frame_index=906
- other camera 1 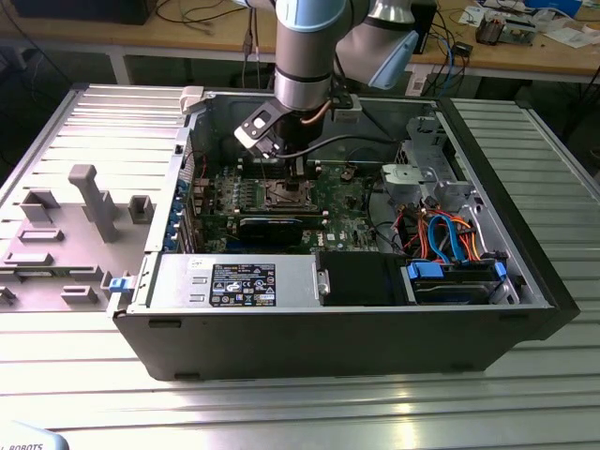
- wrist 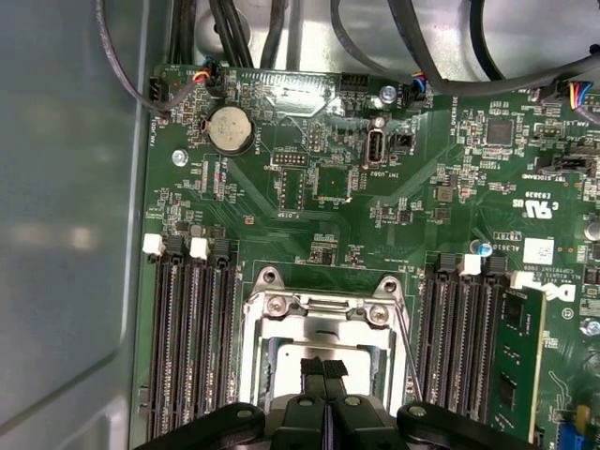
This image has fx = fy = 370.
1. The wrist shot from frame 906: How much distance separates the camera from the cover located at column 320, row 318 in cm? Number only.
16.7
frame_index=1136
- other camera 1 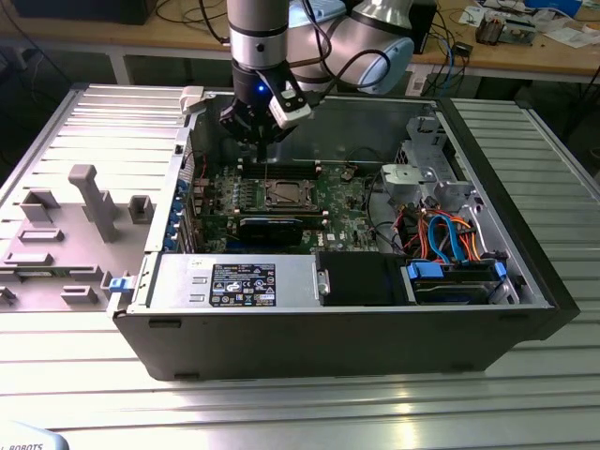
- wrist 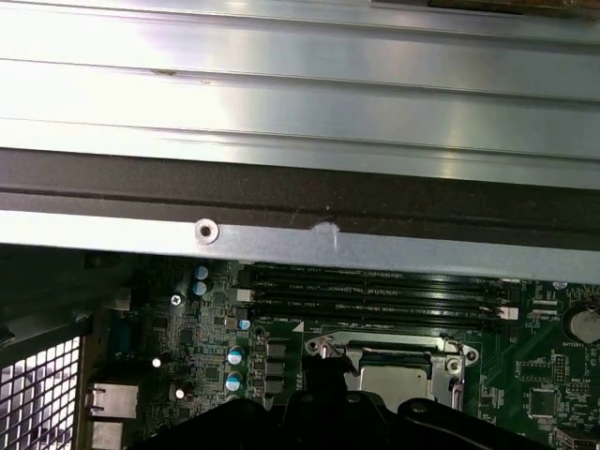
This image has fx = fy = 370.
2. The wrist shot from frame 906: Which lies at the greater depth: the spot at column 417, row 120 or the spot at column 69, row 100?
spot at column 417, row 120
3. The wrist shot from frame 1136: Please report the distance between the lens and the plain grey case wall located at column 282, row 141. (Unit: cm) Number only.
25.3
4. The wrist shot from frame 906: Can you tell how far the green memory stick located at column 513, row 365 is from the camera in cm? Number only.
15.1
